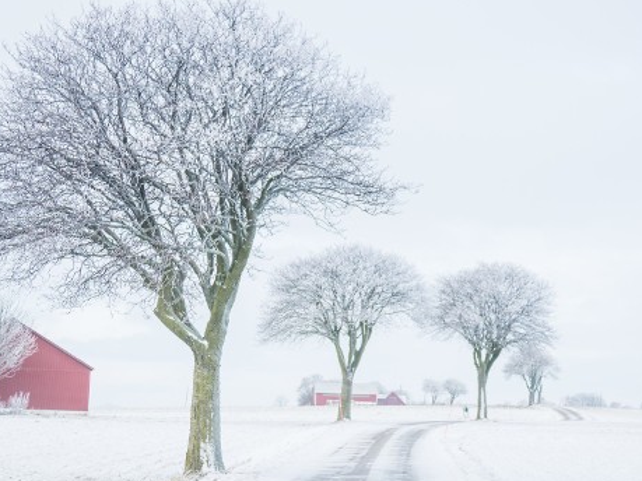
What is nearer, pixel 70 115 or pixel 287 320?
pixel 70 115

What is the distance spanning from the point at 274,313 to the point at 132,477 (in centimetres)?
3271

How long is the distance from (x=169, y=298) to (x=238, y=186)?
10.1ft

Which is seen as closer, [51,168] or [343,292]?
[51,168]

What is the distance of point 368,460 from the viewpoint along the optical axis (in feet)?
65.8

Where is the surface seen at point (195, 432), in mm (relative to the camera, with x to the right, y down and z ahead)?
(-2874, 4389, 16628)

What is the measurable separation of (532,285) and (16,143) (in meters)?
48.9

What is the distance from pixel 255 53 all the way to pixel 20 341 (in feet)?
157

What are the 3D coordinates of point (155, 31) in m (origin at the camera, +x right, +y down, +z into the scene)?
(-3.78, -4.79, 16.59)

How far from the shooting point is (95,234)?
1640 centimetres

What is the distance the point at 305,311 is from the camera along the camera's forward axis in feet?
165

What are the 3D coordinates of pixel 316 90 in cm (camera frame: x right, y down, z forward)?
(-10, -355, 1721)

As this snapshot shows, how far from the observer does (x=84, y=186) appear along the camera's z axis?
16071mm

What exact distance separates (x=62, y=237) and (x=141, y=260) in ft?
6.07

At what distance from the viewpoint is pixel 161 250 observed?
1558cm

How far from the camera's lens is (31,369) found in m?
60.1

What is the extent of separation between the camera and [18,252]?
1664 cm

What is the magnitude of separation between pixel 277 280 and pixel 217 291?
1345 inches

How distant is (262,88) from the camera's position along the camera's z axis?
16556 millimetres

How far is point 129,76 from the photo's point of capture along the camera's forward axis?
16253 mm

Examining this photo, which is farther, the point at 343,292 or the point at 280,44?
the point at 343,292
